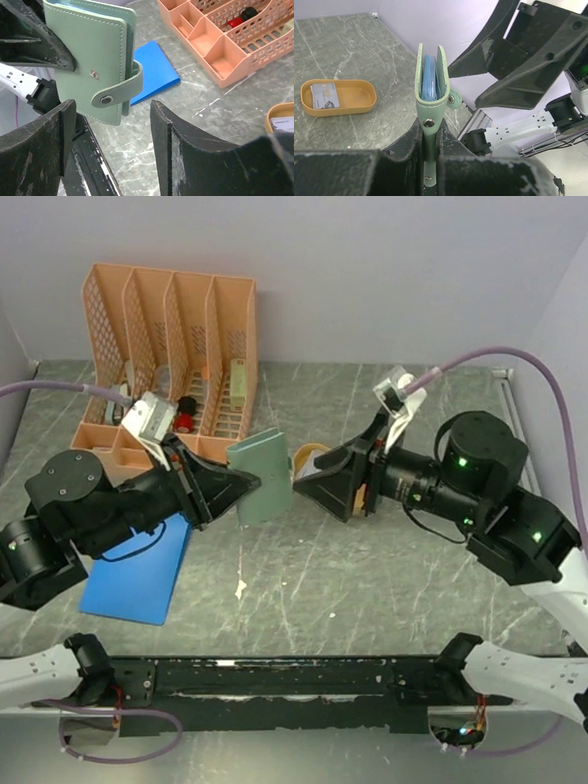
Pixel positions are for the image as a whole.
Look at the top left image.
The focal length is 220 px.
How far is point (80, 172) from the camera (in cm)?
54.8
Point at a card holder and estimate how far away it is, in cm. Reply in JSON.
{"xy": [90, 53], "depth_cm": 17.2}
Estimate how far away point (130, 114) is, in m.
0.595
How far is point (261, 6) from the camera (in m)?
0.627
